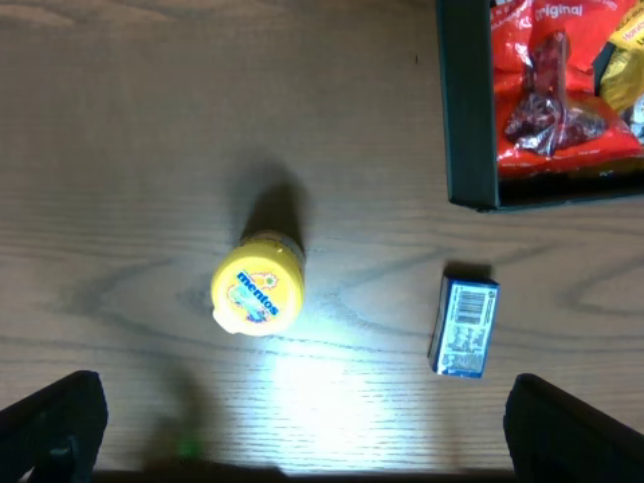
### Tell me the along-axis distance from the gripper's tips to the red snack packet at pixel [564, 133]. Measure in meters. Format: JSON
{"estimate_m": 0.211}

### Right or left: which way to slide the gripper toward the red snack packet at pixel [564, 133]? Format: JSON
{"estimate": "right"}

